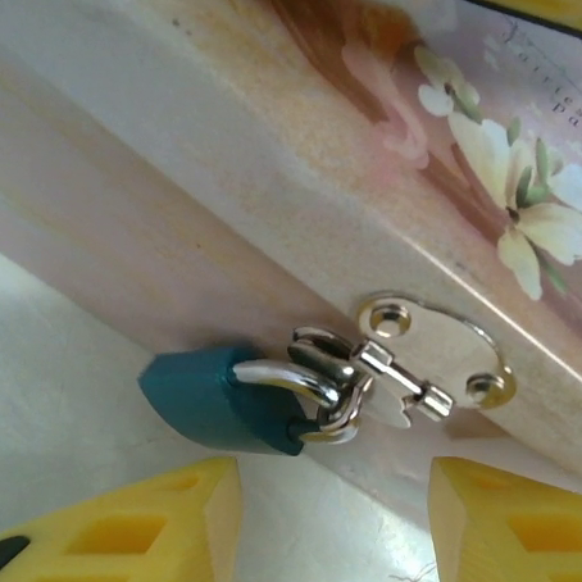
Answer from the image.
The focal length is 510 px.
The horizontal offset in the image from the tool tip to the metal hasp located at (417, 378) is 11 millimetres right.
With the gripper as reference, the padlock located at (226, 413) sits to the left.
